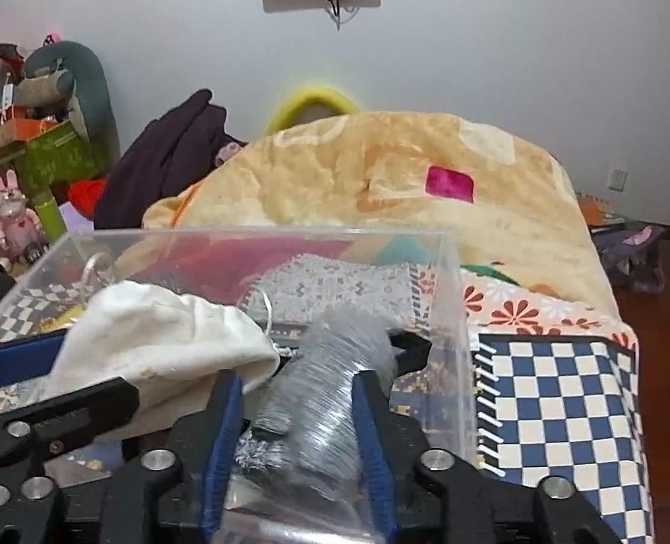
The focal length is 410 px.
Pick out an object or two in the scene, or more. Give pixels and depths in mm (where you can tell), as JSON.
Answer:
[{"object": "checkered cloth", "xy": [554, 428], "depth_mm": 190}, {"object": "peach blanket", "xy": [404, 177], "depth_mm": 675}, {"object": "dark garment", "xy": [173, 150], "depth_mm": 817}, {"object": "clear bag", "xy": [323, 393]}]

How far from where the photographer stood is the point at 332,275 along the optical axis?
0.779ft

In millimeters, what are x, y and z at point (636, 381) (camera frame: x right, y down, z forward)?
(215, 73, 223)

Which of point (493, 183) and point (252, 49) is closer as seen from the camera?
point (493, 183)

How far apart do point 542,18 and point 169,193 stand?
1.372m

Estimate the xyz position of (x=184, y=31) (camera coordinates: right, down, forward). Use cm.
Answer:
(-55.8, -94.7, 131.6)

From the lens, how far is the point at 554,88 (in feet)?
4.151

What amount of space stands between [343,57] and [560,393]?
1417mm

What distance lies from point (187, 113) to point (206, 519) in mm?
998

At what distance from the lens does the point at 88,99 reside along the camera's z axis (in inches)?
53.29

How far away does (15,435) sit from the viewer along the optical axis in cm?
8.0

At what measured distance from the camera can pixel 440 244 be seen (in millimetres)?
210

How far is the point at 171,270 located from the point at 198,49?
1472 mm

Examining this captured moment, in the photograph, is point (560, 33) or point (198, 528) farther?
point (560, 33)

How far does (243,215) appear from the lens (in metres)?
0.674

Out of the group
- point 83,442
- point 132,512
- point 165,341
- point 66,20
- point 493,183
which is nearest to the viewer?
point 132,512

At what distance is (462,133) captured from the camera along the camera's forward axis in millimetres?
719

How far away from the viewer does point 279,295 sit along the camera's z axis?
0.824 ft
